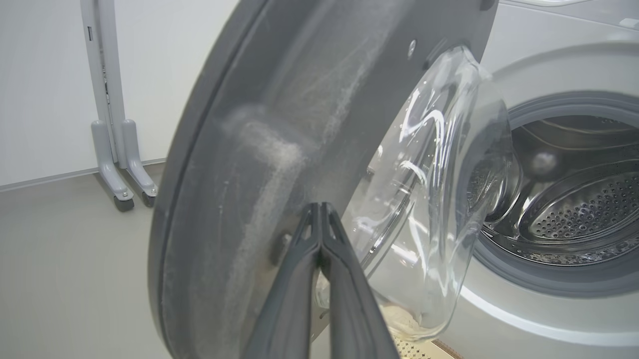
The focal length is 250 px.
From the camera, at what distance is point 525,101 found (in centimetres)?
34.3

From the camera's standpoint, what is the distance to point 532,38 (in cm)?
31.3

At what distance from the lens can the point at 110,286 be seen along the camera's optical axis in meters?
0.532

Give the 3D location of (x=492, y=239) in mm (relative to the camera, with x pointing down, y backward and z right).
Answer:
(123, -452, 329)

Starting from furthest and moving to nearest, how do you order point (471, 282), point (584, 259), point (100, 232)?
point (100, 232) → point (471, 282) → point (584, 259)

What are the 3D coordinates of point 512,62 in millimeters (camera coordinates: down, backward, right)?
(-156, -331, 273)

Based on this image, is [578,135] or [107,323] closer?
[578,135]

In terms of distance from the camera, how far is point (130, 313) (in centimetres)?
50.1

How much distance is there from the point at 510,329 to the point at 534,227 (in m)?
0.195

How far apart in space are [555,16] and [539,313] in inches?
18.40

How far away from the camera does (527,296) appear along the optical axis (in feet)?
1.367

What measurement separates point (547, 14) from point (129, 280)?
2.963ft

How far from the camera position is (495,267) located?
0.439 meters

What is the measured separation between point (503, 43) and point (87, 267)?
3.012 ft

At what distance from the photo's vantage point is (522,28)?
0.318m

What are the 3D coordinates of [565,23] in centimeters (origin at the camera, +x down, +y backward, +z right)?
(-19.1, -29.0, 31.7)

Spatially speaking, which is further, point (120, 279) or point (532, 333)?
point (120, 279)

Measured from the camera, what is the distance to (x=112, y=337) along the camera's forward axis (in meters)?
0.455

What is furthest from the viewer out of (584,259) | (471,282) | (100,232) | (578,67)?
(100,232)

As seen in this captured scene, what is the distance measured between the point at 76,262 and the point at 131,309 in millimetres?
194

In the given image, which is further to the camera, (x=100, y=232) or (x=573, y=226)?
(x=100, y=232)

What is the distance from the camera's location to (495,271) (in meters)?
0.442

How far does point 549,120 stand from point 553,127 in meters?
0.016
